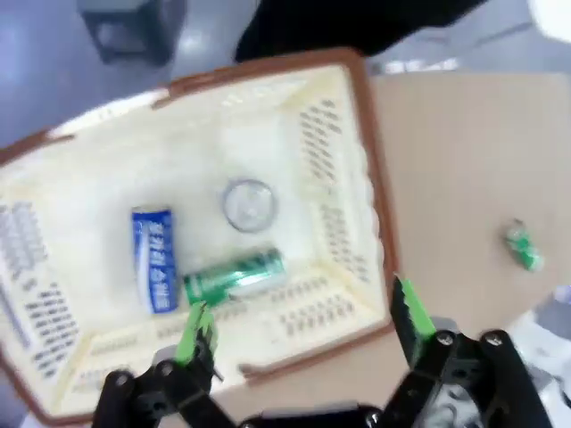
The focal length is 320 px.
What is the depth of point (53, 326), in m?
0.308
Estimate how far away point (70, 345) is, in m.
0.333
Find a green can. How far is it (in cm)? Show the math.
Location: (234, 275)
Opposite edges: (187, 294), (283, 263)
Size in pixels = sqrt((283 - 187)**2 + (294 - 263)**2) = 101 px
True size ~ 12.7 cm
Distance from the camera = focal length * true size / size in pixels = 320 * 12.7 / 101 = 40.2 cm
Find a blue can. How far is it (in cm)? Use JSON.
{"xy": [154, 270], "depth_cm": 36.7}
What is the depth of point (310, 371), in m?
0.499
